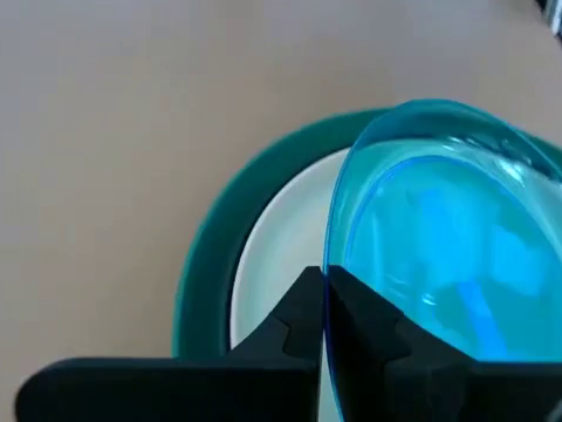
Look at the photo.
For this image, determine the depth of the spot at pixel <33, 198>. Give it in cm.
That's 22.0 cm.
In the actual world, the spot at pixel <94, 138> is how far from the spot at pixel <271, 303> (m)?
Approximately 0.170 m.
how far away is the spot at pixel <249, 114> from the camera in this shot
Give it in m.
It's roughly 0.273 m from the lens.
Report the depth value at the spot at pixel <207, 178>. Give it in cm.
About 24.0 cm.
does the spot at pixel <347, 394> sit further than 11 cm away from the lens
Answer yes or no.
no
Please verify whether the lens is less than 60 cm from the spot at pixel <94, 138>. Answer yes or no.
yes
